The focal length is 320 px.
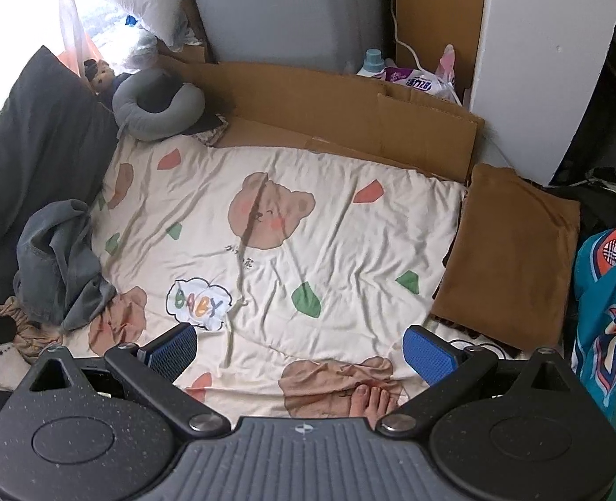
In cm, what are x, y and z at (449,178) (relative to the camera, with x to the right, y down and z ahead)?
(34.6, -17.5, 73.8)

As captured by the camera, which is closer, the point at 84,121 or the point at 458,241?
the point at 458,241

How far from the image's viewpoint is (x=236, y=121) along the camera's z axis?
1.003m

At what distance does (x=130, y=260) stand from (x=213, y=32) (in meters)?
0.686

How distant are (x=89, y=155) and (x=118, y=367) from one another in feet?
3.281

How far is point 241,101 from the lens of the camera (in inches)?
37.16

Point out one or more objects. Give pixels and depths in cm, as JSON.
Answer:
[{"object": "bear-print sheet", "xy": [309, 233], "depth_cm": 71.6}]

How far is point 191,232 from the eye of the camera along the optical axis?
766 mm

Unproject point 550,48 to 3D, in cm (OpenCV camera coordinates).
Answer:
(42.6, -34.9, 37.3)

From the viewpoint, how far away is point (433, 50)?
76.0 centimetres

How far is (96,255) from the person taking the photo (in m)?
0.754

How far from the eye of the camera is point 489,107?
0.549 m

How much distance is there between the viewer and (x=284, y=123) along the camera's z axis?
0.932 metres

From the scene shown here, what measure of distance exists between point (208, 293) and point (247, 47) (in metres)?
0.668

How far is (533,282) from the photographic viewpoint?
498 millimetres

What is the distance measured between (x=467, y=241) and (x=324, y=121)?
50.7 cm

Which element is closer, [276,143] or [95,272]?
[95,272]
